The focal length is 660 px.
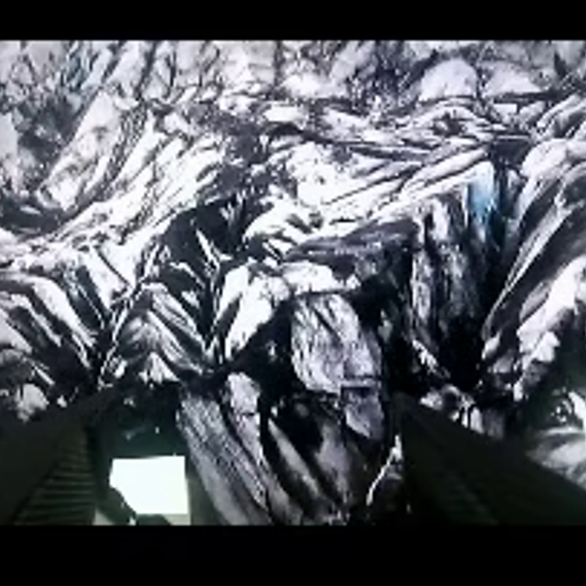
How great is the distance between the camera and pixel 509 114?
570 millimetres

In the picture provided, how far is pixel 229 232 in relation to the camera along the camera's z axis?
0.561 metres

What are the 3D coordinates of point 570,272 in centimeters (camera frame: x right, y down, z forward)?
(21.5, -1.5, 54.0)

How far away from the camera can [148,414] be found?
0.539 meters

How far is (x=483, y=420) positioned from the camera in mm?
522

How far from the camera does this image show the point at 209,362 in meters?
0.544

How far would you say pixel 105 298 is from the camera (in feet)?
1.829

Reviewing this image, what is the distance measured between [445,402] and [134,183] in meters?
0.319

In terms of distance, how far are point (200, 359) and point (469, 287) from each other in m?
0.224

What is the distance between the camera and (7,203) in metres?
0.574

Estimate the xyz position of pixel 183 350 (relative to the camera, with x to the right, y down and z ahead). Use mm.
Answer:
(-92, 48, 547)

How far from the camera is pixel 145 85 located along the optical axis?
1.928 ft

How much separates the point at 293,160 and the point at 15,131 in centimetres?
25.2

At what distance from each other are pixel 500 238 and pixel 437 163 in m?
0.080

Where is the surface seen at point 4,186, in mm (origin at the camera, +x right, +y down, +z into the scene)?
(-258, -96, 577)

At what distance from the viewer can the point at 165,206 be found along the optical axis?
567 millimetres

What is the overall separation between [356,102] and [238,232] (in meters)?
0.150

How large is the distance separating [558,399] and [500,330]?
0.218ft
